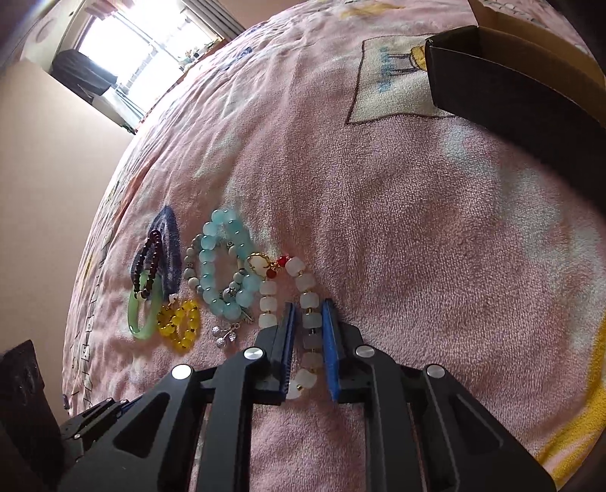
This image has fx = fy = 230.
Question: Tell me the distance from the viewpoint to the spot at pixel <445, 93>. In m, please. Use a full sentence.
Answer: The spot at pixel <445, 93> has a depth from the camera of 0.081m.

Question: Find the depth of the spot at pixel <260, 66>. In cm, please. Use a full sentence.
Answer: Seen from the camera, the spot at pixel <260, 66> lies at a depth of 28.4cm.

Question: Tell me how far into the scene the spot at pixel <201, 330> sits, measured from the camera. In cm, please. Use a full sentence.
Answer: From the lens, the spot at pixel <201, 330> is about 14.7cm away.

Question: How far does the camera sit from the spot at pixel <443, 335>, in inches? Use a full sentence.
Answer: Relative to the camera, the spot at pixel <443, 335> sits at a depth of 2.9in.

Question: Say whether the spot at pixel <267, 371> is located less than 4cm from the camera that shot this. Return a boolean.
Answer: False

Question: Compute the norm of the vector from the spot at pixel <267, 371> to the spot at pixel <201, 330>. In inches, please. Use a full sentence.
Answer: The direct distance between the spot at pixel <267, 371> and the spot at pixel <201, 330> works out to 3.8in.

